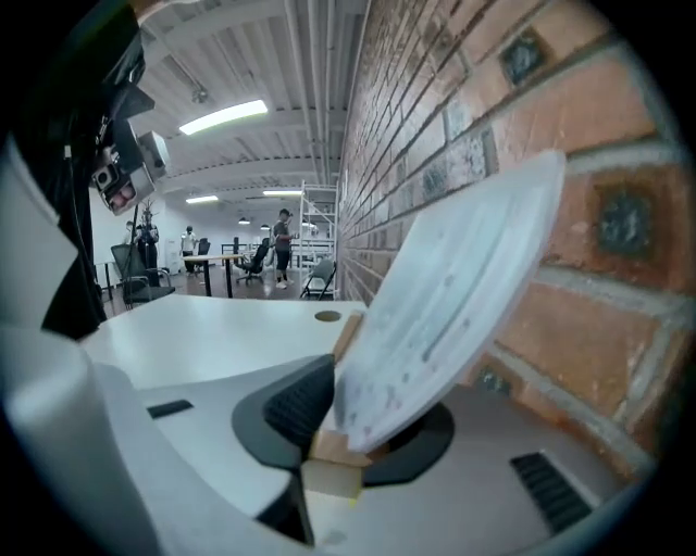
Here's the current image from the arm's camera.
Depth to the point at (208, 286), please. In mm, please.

2008 mm

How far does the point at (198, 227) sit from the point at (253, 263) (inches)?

115.9 in

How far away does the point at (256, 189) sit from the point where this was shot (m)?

3.861 m

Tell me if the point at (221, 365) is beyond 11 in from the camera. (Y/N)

N

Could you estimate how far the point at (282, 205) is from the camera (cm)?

419.5 cm

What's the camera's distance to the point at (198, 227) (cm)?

396.4 cm

